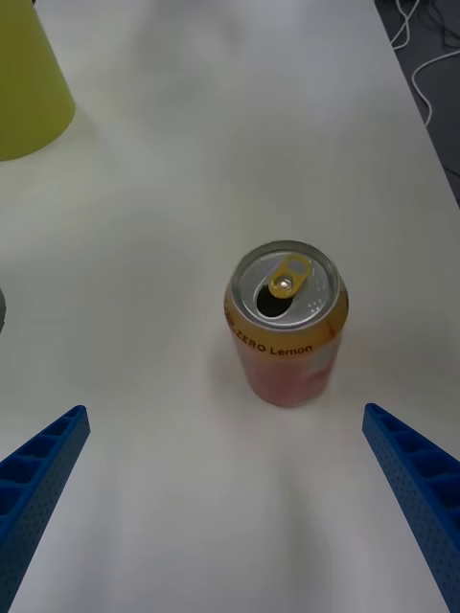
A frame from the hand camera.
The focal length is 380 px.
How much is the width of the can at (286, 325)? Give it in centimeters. ~6.2 centimeters
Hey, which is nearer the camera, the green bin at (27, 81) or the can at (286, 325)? the can
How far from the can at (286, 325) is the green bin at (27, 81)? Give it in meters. ~0.465 meters
